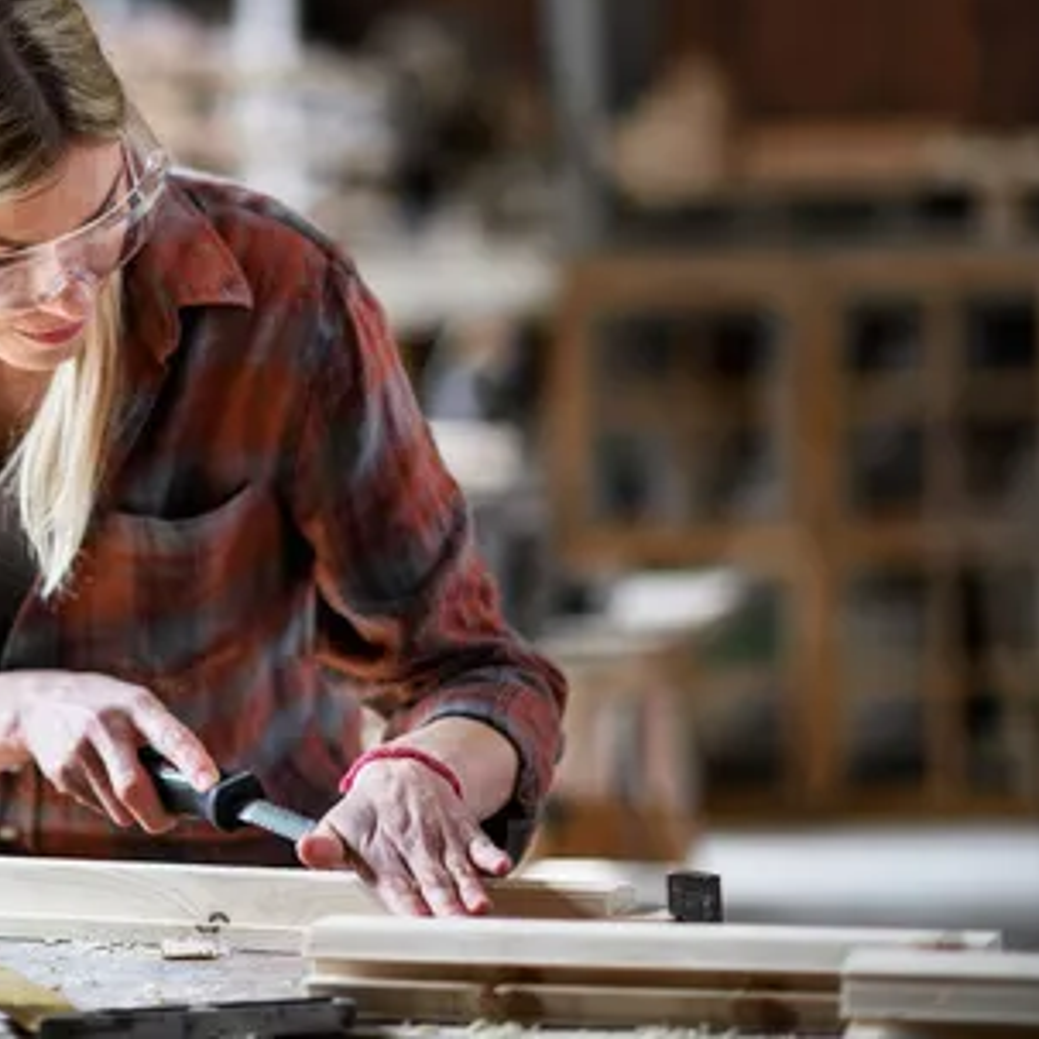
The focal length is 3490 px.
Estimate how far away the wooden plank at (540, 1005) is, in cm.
238.1
